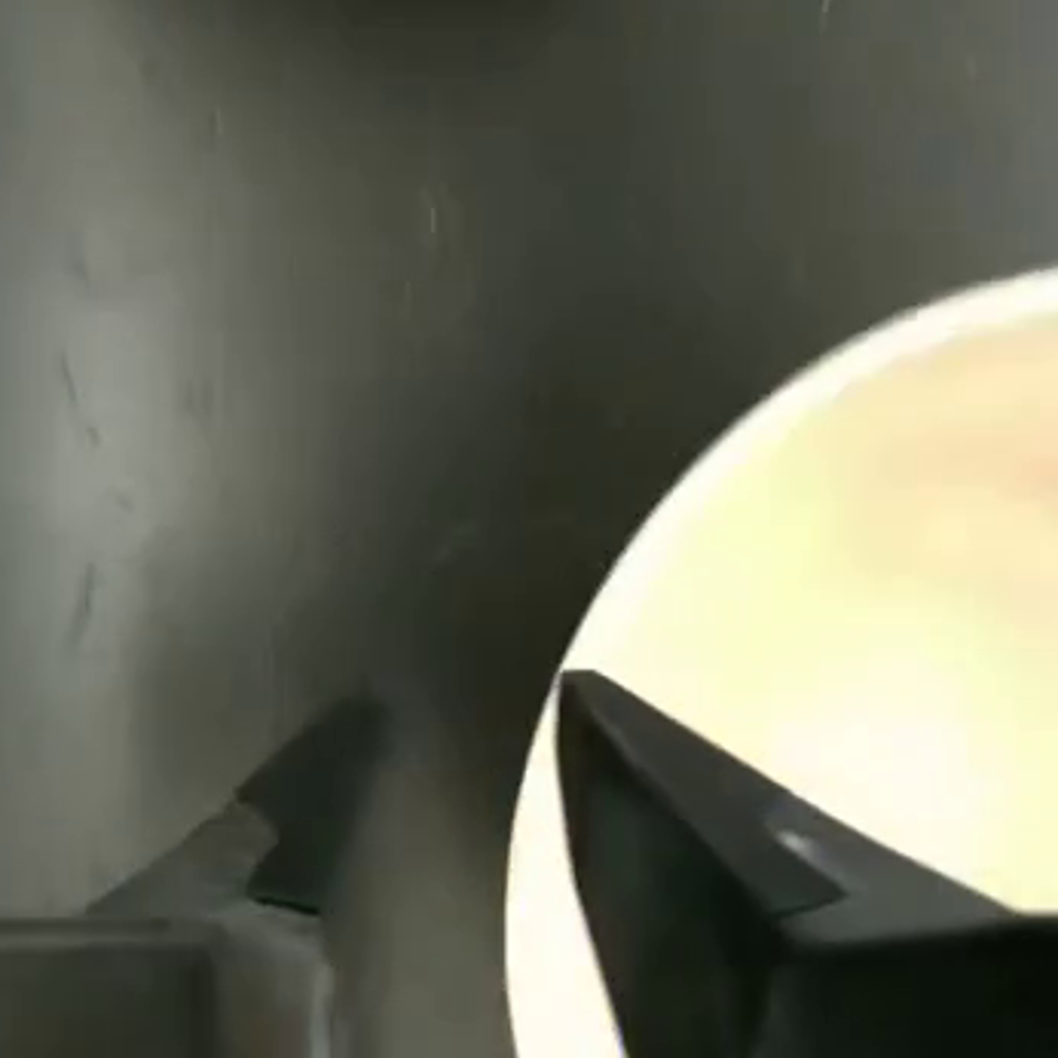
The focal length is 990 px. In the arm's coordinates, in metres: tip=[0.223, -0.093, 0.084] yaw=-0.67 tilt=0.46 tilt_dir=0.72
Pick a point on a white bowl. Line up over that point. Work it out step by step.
White bowl: at (992, 603)
Going straight down, the gripper lands at: (425, 700)
Gap right in the image ≈ 0.079 m
Gap up in the image ≈ 0.014 m
Image right, in the arm's axes = (cos(yaw), sin(yaw)) = (cos(-0.67), sin(-0.67)) = (0.784, -0.621)
Image up, in the arm's axes = (-sin(yaw), cos(yaw)) = (0.621, 0.784)
Move = gap right · image right + gap up · image up = 0.079 · (0.784, -0.621) + 0.014 · (0.621, 0.784) = (0.071, -0.038) m
Goal = tip + move = (0.223, -0.093) + (0.071, -0.038) = (0.294, -0.131) m
Length of the move = √(0.071² + (-0.038)²) = 0.081 m
Lined up already (within 0.02 m)? 0.081 ≥ 0.02, so no
